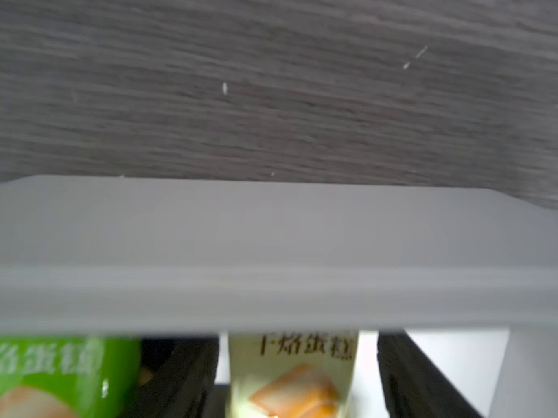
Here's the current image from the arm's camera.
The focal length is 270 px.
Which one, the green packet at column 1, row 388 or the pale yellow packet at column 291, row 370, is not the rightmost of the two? the green packet
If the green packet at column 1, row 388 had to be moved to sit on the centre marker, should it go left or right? right
